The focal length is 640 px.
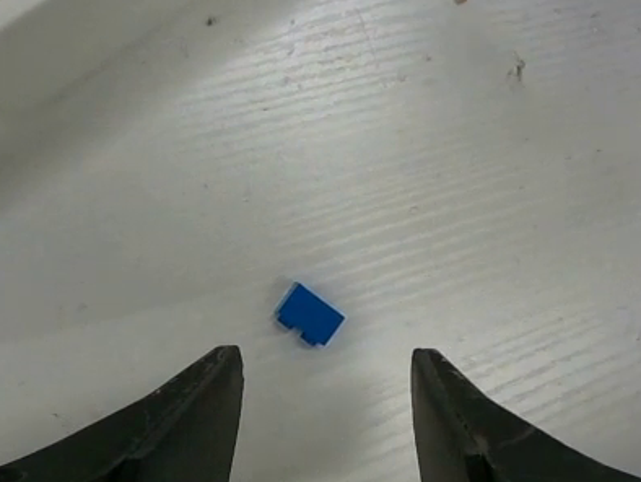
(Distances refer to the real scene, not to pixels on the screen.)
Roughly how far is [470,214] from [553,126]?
0.121ft

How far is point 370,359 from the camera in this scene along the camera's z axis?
0.583 ft

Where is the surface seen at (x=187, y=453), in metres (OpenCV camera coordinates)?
(-0.021, 0.034, 0.101)

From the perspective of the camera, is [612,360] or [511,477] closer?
[511,477]

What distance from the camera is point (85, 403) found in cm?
16.7

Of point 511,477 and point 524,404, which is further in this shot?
point 524,404

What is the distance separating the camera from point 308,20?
17.7 cm

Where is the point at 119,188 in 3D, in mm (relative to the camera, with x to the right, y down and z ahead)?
(-52, -13, 169)

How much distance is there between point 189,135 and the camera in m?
0.172

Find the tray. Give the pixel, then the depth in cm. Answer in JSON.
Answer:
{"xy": [82, 7], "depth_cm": 12.4}

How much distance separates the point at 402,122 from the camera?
0.181 m

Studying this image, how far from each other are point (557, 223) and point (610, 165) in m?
0.025

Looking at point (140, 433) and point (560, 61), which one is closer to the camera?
point (140, 433)

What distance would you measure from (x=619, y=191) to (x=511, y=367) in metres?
0.063

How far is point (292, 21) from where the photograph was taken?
0.580 feet

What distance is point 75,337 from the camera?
167mm

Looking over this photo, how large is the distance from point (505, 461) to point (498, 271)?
0.365 feet

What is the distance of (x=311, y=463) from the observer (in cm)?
17.5
